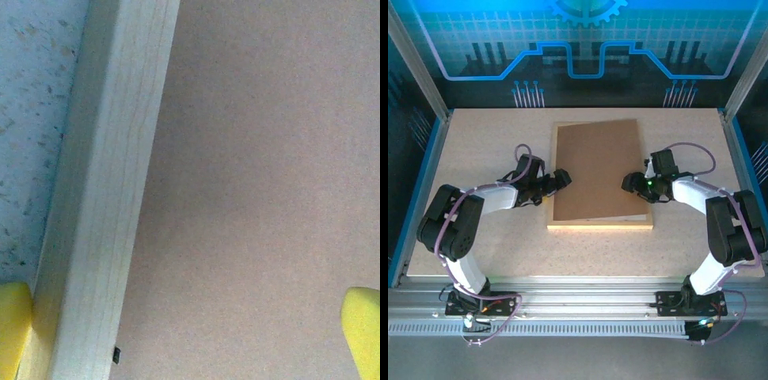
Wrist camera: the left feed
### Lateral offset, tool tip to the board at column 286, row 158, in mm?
56 mm right, approximately.

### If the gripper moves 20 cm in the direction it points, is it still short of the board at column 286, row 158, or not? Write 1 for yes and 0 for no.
0

